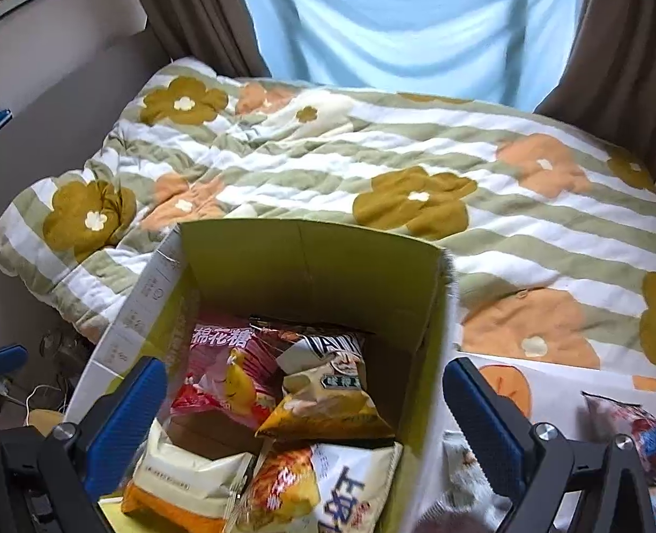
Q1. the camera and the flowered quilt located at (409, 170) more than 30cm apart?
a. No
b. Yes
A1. b

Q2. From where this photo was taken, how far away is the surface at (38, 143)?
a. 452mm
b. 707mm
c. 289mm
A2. b

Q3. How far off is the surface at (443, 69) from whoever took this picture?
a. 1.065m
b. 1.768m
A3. a

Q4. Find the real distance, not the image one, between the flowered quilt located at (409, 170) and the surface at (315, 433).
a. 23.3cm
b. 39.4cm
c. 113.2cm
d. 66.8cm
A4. d

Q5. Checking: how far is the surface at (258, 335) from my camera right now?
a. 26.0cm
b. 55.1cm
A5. a

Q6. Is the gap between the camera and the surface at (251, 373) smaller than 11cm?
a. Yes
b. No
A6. b

